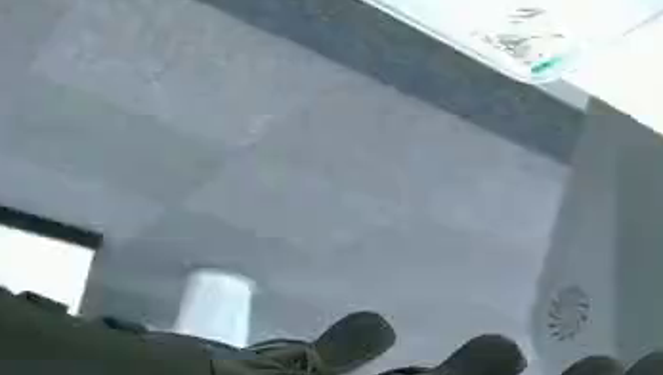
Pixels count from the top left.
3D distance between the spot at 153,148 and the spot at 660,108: 202 centimeters
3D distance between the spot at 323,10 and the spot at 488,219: 107 centimeters
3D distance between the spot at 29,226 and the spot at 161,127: 95 centimeters
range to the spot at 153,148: 223 centimeters
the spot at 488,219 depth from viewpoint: 242 centimeters
